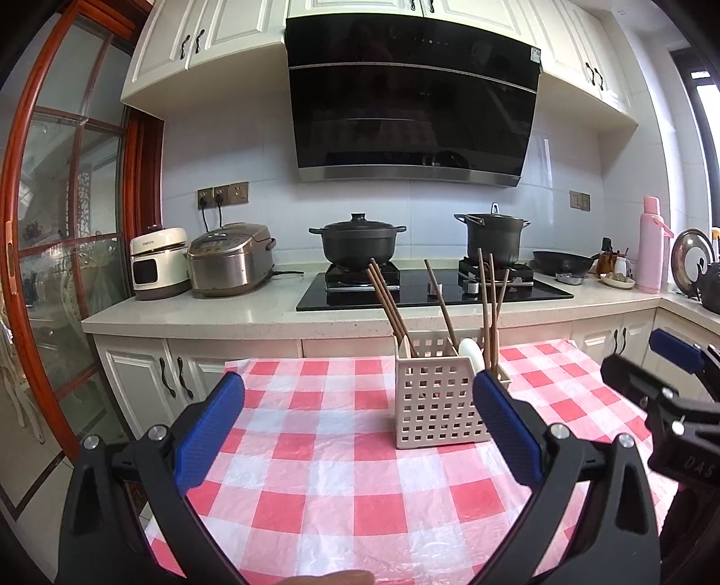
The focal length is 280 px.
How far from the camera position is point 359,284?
0.795 meters

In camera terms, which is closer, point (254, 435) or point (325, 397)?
point (254, 435)

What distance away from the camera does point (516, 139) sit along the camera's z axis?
2.736 ft

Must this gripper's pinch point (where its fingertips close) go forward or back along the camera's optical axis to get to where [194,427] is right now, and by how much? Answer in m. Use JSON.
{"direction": "back", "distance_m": 0.059}

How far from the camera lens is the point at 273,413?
0.421 m

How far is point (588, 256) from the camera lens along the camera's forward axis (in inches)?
45.38

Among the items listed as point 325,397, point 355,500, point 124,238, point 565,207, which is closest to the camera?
point 355,500

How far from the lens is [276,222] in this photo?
3.610ft

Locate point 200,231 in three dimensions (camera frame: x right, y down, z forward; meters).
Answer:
(-0.719, -0.292, 1.095)

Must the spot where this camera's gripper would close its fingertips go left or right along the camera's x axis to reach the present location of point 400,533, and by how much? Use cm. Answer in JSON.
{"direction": "right", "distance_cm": 4.3}

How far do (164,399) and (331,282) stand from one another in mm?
643

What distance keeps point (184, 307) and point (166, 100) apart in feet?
3.809

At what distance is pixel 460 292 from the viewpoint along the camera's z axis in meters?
0.732

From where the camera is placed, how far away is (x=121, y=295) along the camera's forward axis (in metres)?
0.996

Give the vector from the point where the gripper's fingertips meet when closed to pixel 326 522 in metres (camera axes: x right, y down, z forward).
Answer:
(-0.035, 0.209, 0.095)

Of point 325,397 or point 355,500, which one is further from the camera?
point 325,397

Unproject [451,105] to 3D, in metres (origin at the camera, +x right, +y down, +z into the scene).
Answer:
(0.323, -0.667, 0.770)

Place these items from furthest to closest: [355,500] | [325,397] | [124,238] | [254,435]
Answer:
[124,238]
[325,397]
[254,435]
[355,500]

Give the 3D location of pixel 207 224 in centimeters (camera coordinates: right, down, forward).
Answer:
(-67.8, -32.2, 108.5)

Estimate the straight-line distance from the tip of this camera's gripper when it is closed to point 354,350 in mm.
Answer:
483

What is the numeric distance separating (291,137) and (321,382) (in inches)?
38.74

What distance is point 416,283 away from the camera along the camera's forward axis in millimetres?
862

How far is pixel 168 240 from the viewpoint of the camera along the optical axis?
79.4 centimetres

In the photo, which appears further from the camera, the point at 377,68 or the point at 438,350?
the point at 377,68

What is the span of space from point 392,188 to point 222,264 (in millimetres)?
718

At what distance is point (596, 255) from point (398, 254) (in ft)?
3.201

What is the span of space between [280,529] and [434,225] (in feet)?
3.725
